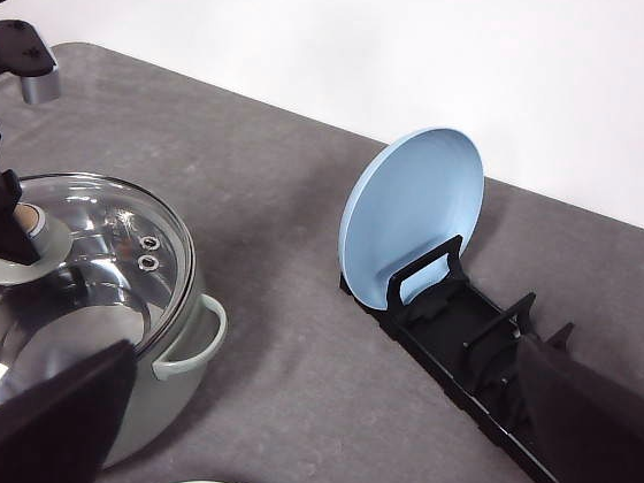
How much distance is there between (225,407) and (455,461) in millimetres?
217

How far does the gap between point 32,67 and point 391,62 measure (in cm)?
50.9

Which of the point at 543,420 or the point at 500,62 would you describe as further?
the point at 500,62

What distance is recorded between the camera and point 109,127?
2.639 feet

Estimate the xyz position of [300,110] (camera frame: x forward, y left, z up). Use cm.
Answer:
(85.2, 3.5, 21.5)

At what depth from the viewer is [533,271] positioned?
636 mm

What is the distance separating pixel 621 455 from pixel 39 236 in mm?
402

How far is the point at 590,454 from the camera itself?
83 mm

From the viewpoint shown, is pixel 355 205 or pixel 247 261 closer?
pixel 355 205

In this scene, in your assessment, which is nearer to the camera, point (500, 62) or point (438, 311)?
point (438, 311)

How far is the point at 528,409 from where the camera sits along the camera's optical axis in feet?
0.320

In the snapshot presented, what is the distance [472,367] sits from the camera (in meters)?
0.505

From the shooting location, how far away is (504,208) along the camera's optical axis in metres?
0.714

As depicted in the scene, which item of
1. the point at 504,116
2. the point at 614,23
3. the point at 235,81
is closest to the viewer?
the point at 614,23

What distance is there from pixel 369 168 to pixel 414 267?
0.408 feet

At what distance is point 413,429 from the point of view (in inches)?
19.45

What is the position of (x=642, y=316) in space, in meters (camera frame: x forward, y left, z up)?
(0.597, -0.366, -0.086)

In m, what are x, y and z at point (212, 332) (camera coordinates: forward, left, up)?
(0.467, 0.098, -0.082)

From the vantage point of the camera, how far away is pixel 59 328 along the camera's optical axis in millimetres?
522

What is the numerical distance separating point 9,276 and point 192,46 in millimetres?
601

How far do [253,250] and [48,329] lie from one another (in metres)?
0.234

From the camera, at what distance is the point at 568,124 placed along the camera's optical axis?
0.658 m

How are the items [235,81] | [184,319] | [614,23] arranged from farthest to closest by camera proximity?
1. [235,81]
2. [614,23]
3. [184,319]
